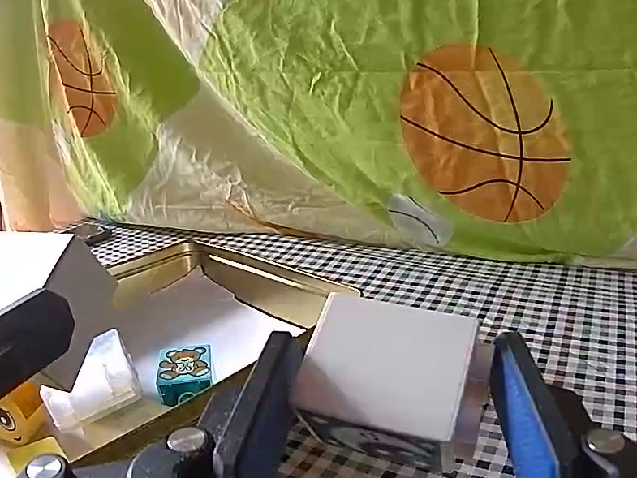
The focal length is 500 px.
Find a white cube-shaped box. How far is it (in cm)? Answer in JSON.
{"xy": [388, 379], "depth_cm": 10.4}
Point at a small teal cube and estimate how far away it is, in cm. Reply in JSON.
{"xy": [185, 372], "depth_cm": 24.2}
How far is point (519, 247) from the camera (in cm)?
46.2
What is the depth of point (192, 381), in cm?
23.5
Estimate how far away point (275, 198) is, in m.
0.537
